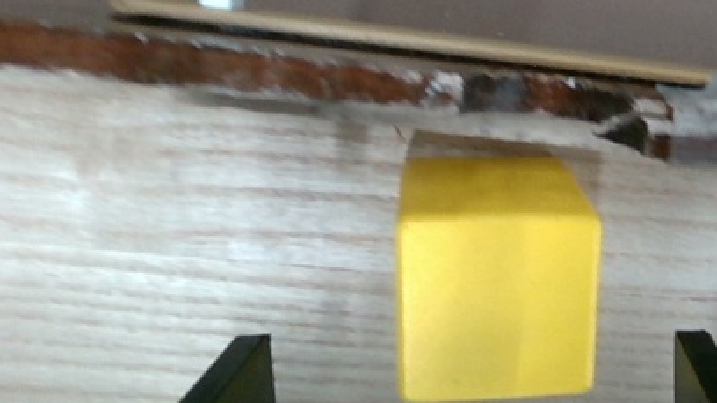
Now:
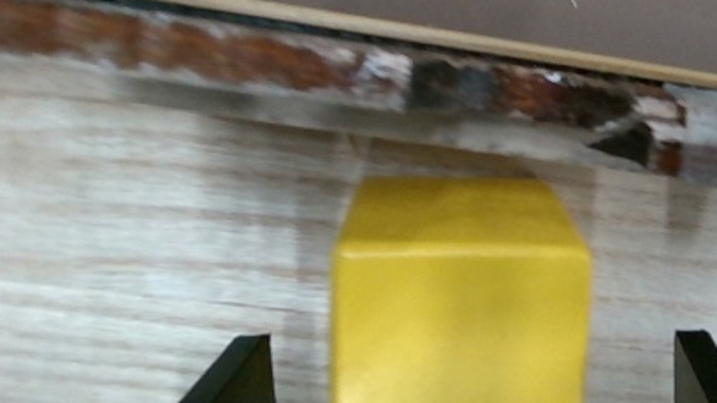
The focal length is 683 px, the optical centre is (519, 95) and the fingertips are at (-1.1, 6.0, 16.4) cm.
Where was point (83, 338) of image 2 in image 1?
[180, 296]
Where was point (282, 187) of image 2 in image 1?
[339, 168]
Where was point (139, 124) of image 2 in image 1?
[220, 119]
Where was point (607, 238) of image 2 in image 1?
[611, 204]
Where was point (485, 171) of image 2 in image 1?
[509, 151]
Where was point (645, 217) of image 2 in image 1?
[643, 186]
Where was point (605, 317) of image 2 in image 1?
[611, 270]
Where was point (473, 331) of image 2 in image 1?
[508, 284]
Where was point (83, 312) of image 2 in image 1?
[179, 275]
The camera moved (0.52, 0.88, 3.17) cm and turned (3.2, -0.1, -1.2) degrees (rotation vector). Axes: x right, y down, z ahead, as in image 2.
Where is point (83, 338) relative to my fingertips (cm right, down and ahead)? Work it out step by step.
Match in image 1: (180, 296)
Lens distortion: small
Without the rotation = (180, 296) rotated by (-3.2, 0.1, 1.2) degrees = (171, 331)
Disparity in x = 171 - 83 = 88 px
Pixels from centre = 171 - 519 = -348 px
Depth = (focal length * move right - pixels from centre * move ahead) / disparity = (683 * 0.52 - (-348) * 3.17) / 88 = (355.16 - (-1103.16)) / 88 = 1458.32 / 88 = 16.6 cm
Right of the camera = (x - centre x) * depth / focal length = (83 - 519) * 16.6 / 683 = -10.6 cm
Down from the camera = (y - centre y) * depth / focal length = (338 - 95) * 16.6 / 683 = 5.9 cm
Offset = (right, down, depth) - fingertips = (-10.6, 5.9, 16.6) - (-1.1, 6.0, 16.4) = (-9.5, -0.1, 0.2) cm
If I closed now, would that point be between the fingertips? no
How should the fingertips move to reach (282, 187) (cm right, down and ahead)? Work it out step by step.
Match in image 1: (339, 168)
Lens distortion: small
Without the rotation = (339, 168) rotated by (-3.2, 0.1, 1.2) degrees = (337, 203)
Disparity in x = 337 - 282 = 55 px
Pixels from centre = 337 - 519 = -182 px
Depth = (focal length * move right - pixels from centre * move ahead) / disparity = (683 * 0.52 - (-182) * 3.17) / 55 = (355.16 - (-576.94)) / 55 = 932.1 / 55 = 16.9 cm
Right of the camera = (x - centre x) * depth / focal length = (282 - 519) * 16.9 / 683 = -5.9 cm
Down from the camera = (y - centre y) * depth / focal length = (187 - 95) * 16.9 / 683 = 2.3 cm
Offset = (right, down, depth) - fingertips = (-5.9, 2.3, 16.9) - (-1.1, 6.0, 16.4) = (-4.8, -3.7, 0.5) cm
If I closed now, would that point be between the fingertips? no
